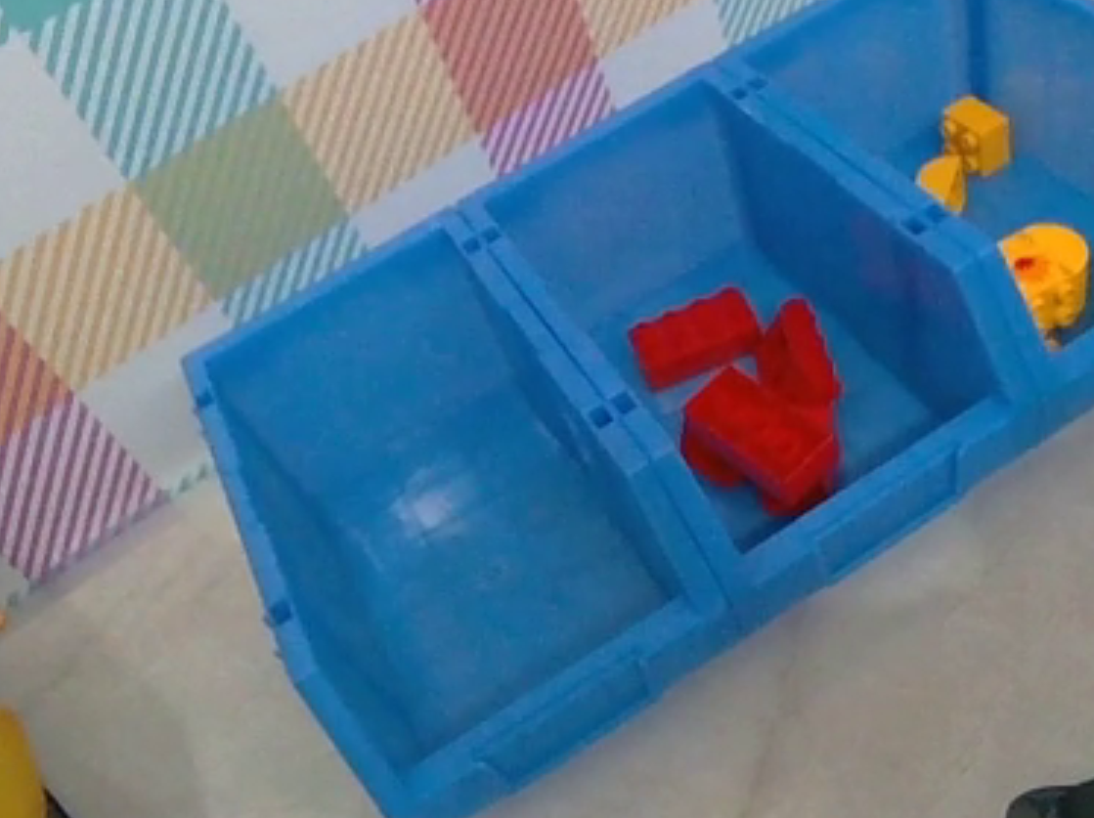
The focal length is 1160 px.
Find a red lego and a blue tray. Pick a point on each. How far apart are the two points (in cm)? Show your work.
Red lego: at (711, 329), depth ≈ 59.1 cm
Blue tray: at (494, 561), depth ≈ 55.5 cm
Gap in the image plane ≈ 15.5 cm
Depth gap = 59.1 - 55.5 = 3.6 cm
Distance = √(gap in the image plane² + depth gap²) = √(15.5² + 3.6²) = 15.9 cm
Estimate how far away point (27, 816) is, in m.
0.09
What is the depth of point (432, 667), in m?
0.53
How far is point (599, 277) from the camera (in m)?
0.62
